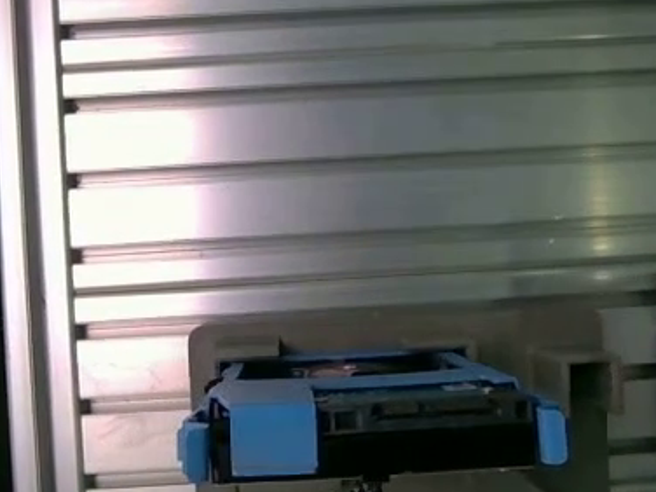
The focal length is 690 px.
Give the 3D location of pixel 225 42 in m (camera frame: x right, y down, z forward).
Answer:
(-0.054, -0.107, 0.366)

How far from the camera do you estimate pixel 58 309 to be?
1.169ft

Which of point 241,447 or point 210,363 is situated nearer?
point 241,447

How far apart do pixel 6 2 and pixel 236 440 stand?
0.280 metres

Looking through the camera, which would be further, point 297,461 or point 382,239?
point 382,239

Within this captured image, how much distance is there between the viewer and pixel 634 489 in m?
0.373

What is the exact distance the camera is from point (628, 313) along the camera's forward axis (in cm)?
37.5

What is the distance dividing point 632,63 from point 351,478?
285mm

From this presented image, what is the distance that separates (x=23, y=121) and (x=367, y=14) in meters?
0.190

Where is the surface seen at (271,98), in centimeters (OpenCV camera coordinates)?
(-3.0, -7.8, 36.6)

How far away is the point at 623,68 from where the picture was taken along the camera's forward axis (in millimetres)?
379

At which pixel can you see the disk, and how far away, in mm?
(414,410), 213 mm

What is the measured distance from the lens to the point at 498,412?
0.214 meters

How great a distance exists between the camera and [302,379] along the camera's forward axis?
0.256m

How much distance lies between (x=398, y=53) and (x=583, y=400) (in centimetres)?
20.3

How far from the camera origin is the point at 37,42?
1.181 ft

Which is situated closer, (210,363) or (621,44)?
(210,363)

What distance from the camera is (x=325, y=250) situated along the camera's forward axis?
36.6 centimetres
